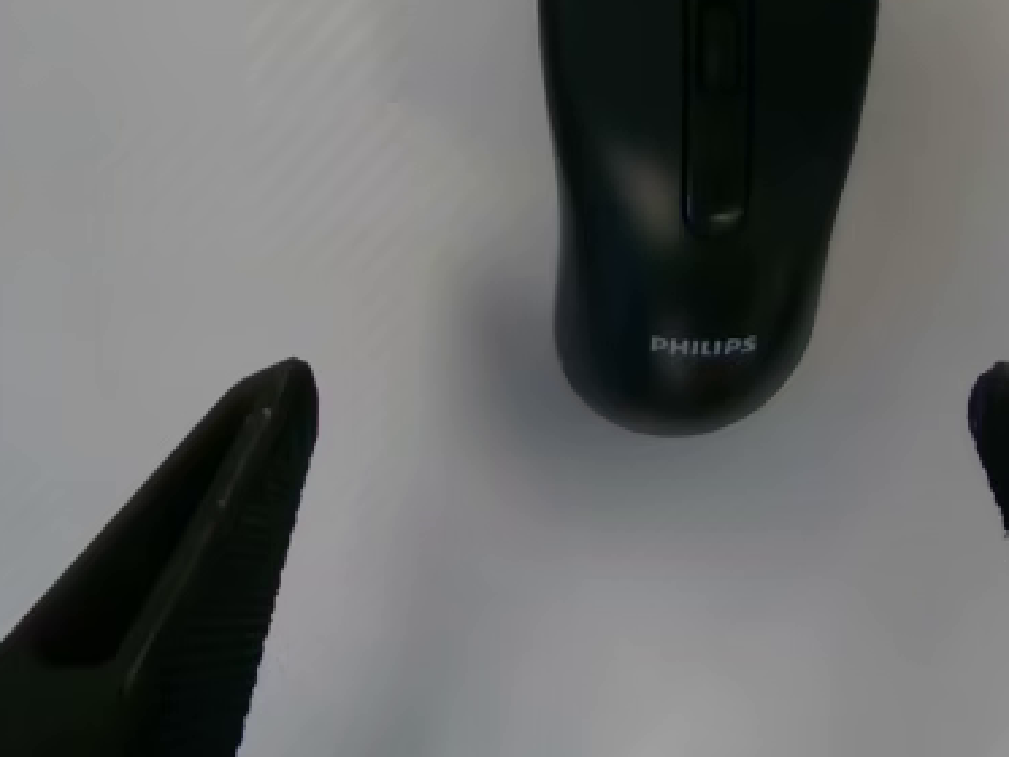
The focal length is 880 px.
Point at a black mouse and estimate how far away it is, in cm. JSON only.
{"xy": [704, 31], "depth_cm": 14.3}
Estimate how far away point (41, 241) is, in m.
0.187
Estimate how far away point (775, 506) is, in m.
0.227
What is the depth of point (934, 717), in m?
0.268
